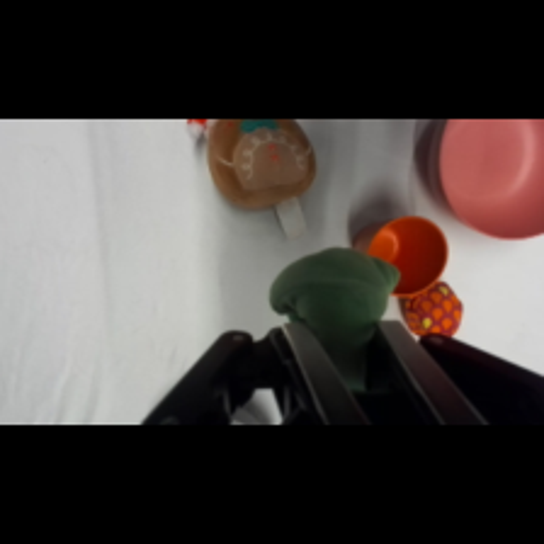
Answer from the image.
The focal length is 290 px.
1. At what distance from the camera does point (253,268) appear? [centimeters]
36.2
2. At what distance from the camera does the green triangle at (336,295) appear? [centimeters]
12.5
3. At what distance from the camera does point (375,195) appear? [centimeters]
34.7
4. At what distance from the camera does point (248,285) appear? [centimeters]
36.6
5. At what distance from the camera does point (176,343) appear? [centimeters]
38.0
